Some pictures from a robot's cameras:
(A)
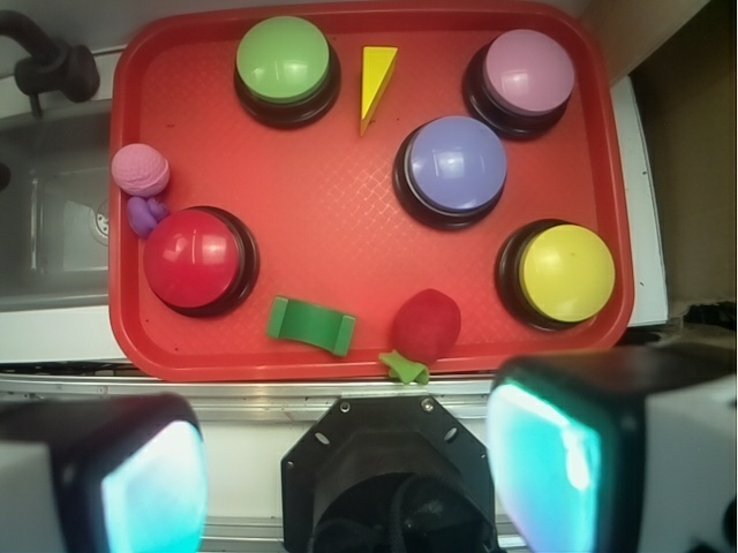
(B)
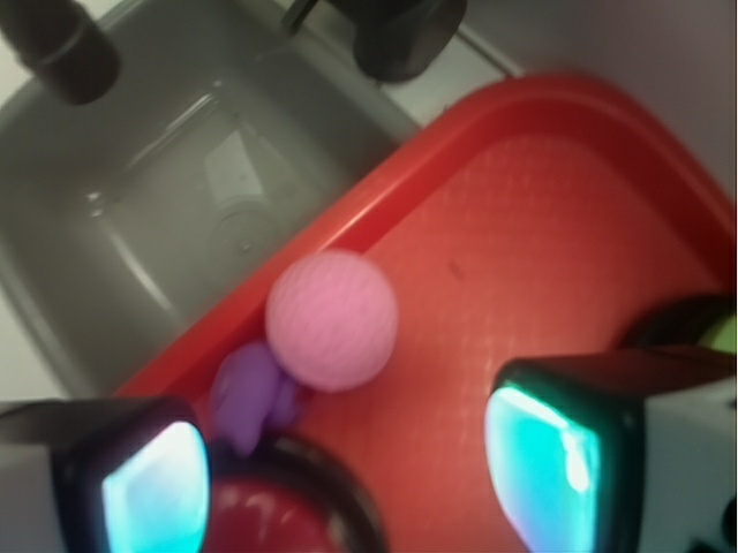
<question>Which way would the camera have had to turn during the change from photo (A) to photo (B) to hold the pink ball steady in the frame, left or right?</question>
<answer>right</answer>
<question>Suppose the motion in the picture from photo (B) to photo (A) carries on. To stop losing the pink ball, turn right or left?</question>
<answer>left</answer>
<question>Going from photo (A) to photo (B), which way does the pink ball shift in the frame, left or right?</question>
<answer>right</answer>
